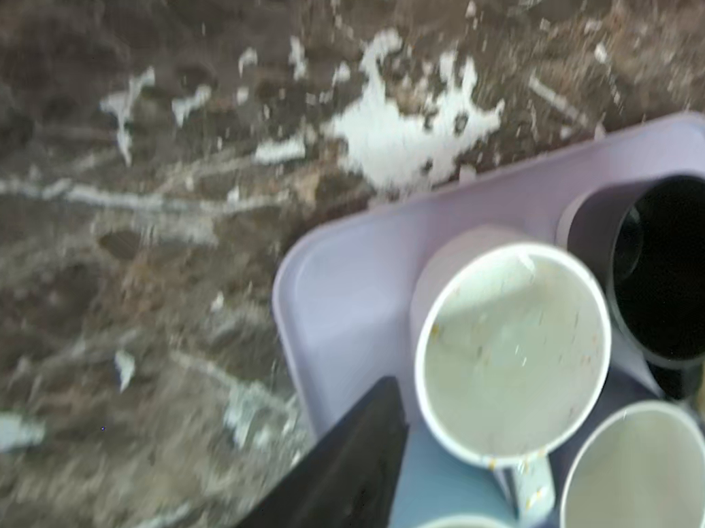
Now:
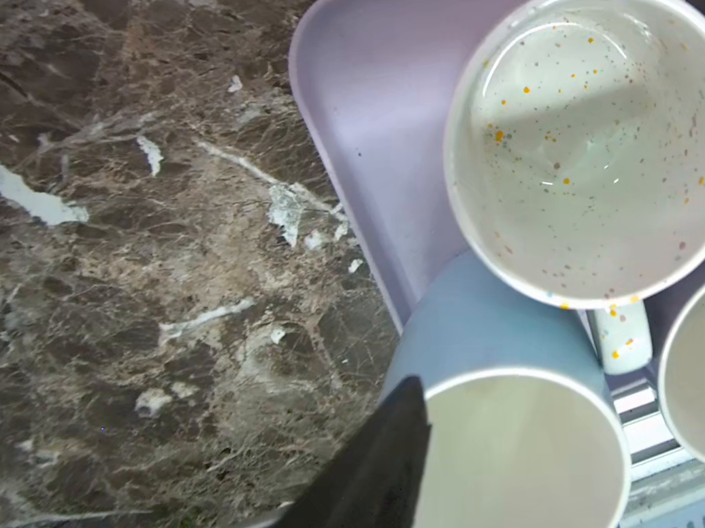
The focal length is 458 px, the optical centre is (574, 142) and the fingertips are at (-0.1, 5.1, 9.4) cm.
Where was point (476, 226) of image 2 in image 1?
[433, 409]
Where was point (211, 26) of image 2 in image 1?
[207, 256]
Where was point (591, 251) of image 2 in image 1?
[508, 417]
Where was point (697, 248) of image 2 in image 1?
[580, 409]
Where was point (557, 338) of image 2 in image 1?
[485, 492]
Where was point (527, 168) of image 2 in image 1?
[456, 354]
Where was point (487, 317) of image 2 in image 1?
[431, 482]
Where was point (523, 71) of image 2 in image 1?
[458, 281]
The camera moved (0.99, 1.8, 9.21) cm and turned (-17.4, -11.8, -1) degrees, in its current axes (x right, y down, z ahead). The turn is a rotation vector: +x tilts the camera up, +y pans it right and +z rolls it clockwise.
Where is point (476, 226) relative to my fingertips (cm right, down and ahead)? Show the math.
Same point in image 1: (433, 409)
Lens distortion: small
With the camera's turn undone = (433, 409) rotated by (17.4, 11.8, 1) degrees = (539, 239)
Parallax in x = 539 - 476 = 63 px
Pixels from centre = 539 - 574 = -35 px
Depth = (focal length × move right - pixels from centre × move ahead) / parallax = (458 × 0.99 - (-35) × 9.21) / 63 = (453.42 - (-322.35)) / 63 = 775.77 / 63 = 12.3 cm
Right of the camera ≈ -2.6 cm
Down from the camera ≈ 2.1 cm
From the fingertips = (right, down, depth) - fingertips = (-2.6, 2.1, 12.3) - (-0.1, 5.1, 9.4) = (-2.5, -3.0, 2.9) cm
Would the fingertips close on that exact spot? no
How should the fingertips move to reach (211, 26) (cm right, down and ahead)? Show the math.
Same point in image 1: (207, 256)
Lens distortion: small
With the camera's turn undone = (207, 256) rotated by (17.4, 11.8, 1) degrees = (348, 104)
Parallax in x = 348 - 211 = 137 px
Pixels from centre = 348 - 574 = -226 px
Depth = (focal length × move right - pixels from centre × move ahead) / parallax = (458 × 0.99 - (-226) × 9.21) / 137 = (453.42 - (-2081.46)) / 137 = 2534.88 / 137 = 18.5 cm
Right of the camera ≈ -14.6 cm
Down from the camera ≈ -4.4 cm
From the fingertips = (right, down, depth) - fingertips = (-14.6, -4.4, 18.5) - (-0.1, 5.1, 9.4) = (-14.5, -9.5, 9.1) cm
Would the fingertips close on that exact spot? no
